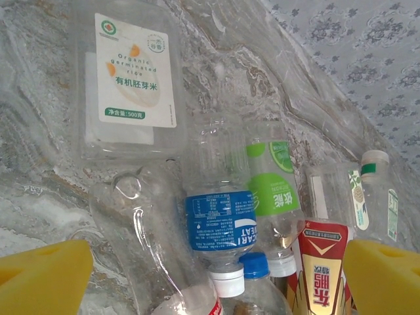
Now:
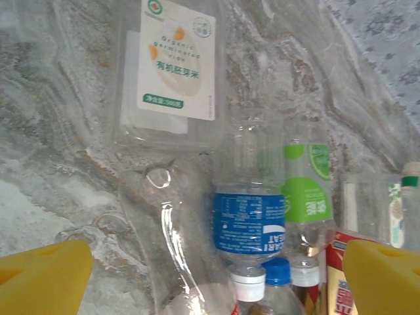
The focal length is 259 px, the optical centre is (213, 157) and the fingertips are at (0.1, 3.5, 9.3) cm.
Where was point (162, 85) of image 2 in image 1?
[122, 99]
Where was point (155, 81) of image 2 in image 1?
[115, 96]
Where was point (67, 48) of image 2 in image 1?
[25, 72]
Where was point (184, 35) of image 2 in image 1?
[139, 52]
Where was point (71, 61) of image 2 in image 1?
[30, 84]
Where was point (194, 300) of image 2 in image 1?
[179, 306]
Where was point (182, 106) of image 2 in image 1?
[143, 117]
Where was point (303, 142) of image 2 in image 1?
[264, 140]
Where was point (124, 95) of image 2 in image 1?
[86, 112]
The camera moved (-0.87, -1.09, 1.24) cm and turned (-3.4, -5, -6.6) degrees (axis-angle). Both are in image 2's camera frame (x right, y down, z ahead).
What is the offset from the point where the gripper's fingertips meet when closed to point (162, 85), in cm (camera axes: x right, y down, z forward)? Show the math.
In image 1: (122, 99)
Lens distortion: small
Without the rotation = (122, 99) rotated by (3.4, 5, 6.6) degrees = (153, 76)
Disparity in x = 153 − 162 = -9 px, too small to triangulate
Depth ≈ 17.9 cm
Right of the camera = (x − centre x) × depth ÷ focal length = (162 − 213) × 17.9 ÷ 259 = -3.5 cm
Down from the camera = (y − centre y) × depth ÷ focal length = (85 − 157) × 17.9 ÷ 259 = -5.0 cm
Offset = (right, down, depth) − fingertips = (-3.5, -5.0, 17.9) − (0.1, 3.5, 9.3) = (-3.6, -8.5, 8.6) cm
Is that point where the fingertips would close? no
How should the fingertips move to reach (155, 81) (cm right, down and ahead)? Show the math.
In image 1: (115, 96)
Lens distortion: small
Without the rotation = (115, 96) rotated by (3.4, 5, 6.6) degrees = (147, 72)
Disparity in y = 72 − 81 = -9 px, too small to triangulate
Depth ≈ 17.7 cm
Right of the camera = (x − centre x) × depth ÷ focal length = (155 − 213) × 17.7 ÷ 259 = -4.0 cm
Down from the camera = (y − centre y) × depth ÷ focal length = (81 − 157) × 17.7 ÷ 259 = -5.2 cm
Offset = (right, down, depth) − fingertips = (-4.0, -5.2, 17.7) − (0.1, 3.5, 9.3) = (-4.1, -8.7, 8.4) cm
Is that point where the fingertips would close? no
